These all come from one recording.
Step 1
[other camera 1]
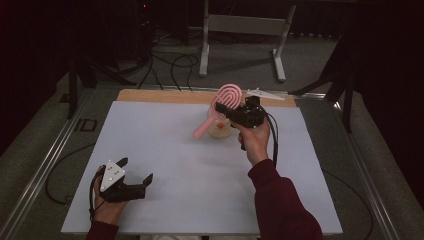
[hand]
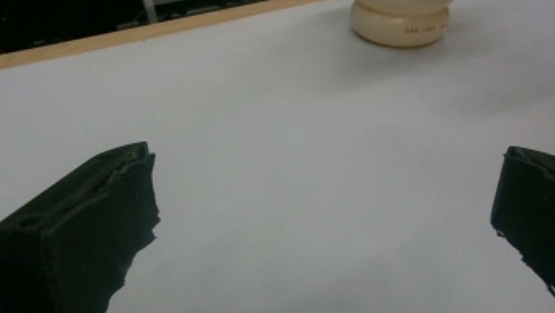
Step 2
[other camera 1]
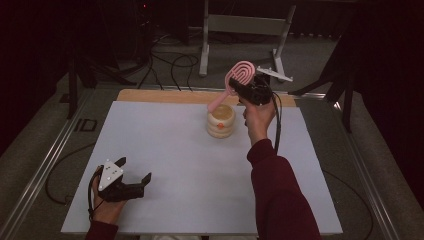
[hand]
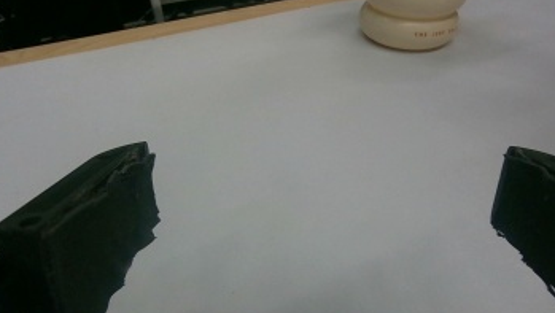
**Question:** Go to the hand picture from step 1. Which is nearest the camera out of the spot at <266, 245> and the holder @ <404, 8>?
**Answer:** spot at <266, 245>

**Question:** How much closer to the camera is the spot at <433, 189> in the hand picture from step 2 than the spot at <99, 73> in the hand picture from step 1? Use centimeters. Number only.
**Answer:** 12.2

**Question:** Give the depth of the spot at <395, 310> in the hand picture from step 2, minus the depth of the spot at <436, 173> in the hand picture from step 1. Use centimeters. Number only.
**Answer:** -5.8

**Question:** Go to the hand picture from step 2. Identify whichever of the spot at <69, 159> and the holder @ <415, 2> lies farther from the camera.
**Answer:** holder @ <415, 2>

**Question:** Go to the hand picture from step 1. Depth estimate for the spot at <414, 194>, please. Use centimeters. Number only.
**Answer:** 20.1

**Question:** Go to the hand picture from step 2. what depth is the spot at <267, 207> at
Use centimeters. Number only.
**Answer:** 20.0

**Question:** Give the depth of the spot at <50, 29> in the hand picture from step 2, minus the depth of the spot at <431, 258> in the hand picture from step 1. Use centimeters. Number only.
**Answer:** 139.8

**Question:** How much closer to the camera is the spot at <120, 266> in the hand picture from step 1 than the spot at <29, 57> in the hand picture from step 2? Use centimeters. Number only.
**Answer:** 32.1

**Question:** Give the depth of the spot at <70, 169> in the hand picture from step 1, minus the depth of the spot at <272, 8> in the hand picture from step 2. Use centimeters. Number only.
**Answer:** -26.2

